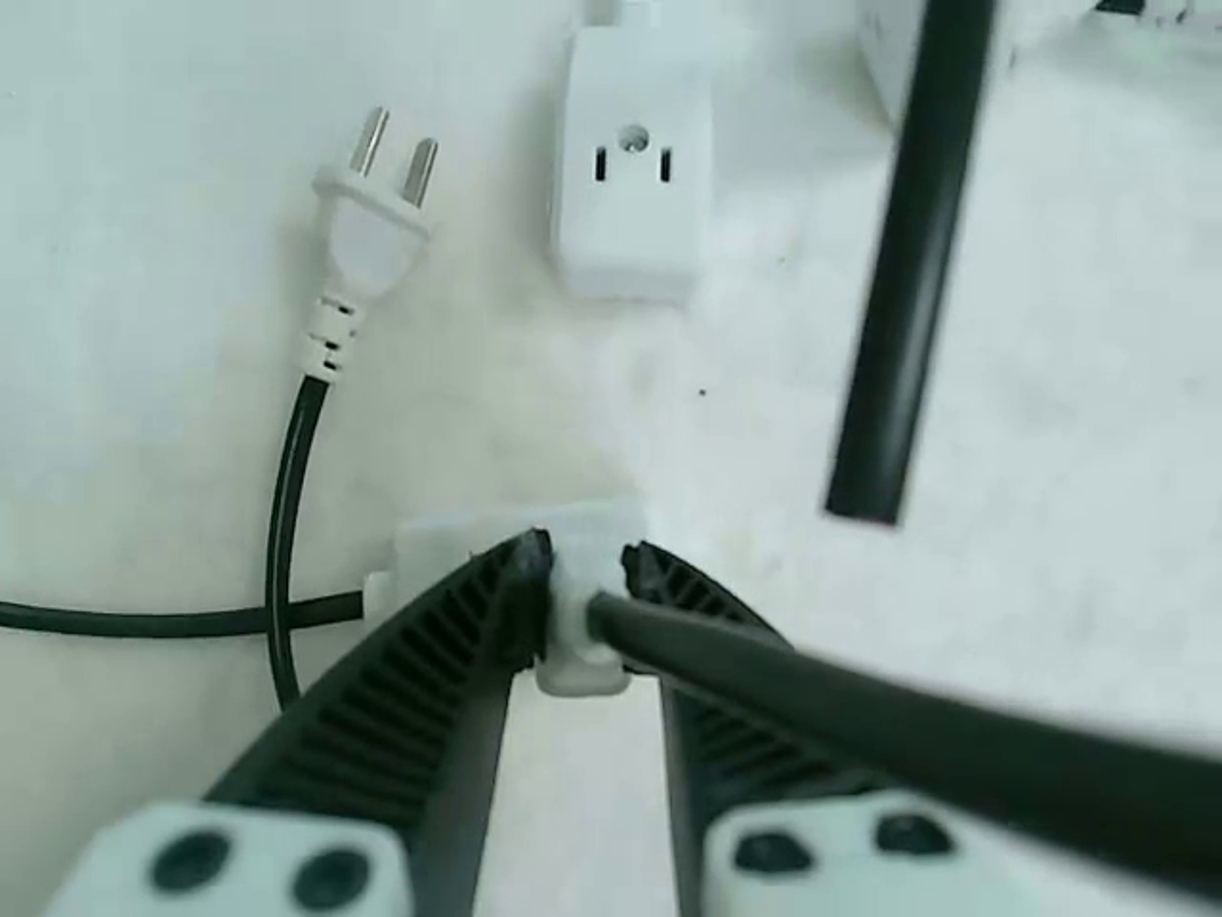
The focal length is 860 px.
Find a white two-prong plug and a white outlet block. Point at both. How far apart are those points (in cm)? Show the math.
White two-prong plug: at (373, 209), depth ≈ 16.5 cm
White outlet block: at (631, 161), depth ≈ 16.0 cm
Offset across the image ≈ 5.0 cm
Depth offset = 16.5 - 16.0 = 0.5 cm
Straight-line distance = sqrt(offset across the image^2 + depth offset^2) = sqrt(5.0^2 + 0.5^2) = 5.0 cm
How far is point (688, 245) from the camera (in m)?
0.158
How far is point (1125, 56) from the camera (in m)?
0.182
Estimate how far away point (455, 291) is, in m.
0.178
